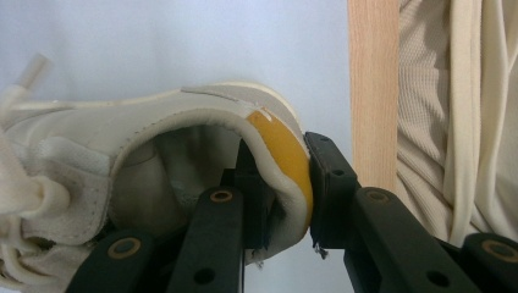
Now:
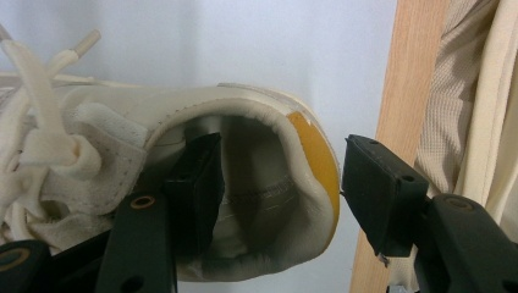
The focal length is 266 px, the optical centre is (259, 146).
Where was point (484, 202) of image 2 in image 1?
[476, 163]
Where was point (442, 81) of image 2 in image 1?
[416, 52]
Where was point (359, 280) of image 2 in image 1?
hidden
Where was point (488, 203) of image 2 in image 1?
[480, 163]
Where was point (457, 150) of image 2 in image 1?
[441, 118]
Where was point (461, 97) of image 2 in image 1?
[436, 66]
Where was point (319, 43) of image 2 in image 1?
[278, 25]
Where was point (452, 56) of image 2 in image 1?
[422, 27]
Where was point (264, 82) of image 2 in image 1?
[231, 70]
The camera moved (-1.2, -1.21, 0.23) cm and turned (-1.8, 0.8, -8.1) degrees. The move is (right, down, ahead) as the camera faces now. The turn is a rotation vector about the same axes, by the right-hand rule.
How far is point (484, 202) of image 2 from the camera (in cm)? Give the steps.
In image 1: (476, 163)
Lens distortion: small
Without the rotation = (476, 163) rotated by (1.8, -0.8, 8.1) degrees = (465, 184)
Disparity in x = 465 - 484 = -19 px
Pixels from centre = 465 - 259 = 206 px
Depth = (focal length * move right - pixels from centre * move ahead) / disparity = (266 * (-1.2) - 206 * 0.23) / (-19) = (-319.2 - 47.38) / (-19) = -366.58 / (-19) = 19.3 cm
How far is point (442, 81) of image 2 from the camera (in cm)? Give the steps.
In image 1: (416, 52)
Lens distortion: small
Without the rotation = (416, 52) rotated by (1.8, -0.8, 8.1) degrees = (425, 66)
Disparity in x = 425 - 442 = -17 px
Pixels from centre = 425 - 259 = 166 px
Depth = (focal length * move right - pixels from centre * move ahead) / disparity = (266 * (-1.2) - 166 * 0.23) / (-17) = (-319.2 - 38.18) / (-17) = -357.38 / (-17) = 21.0 cm
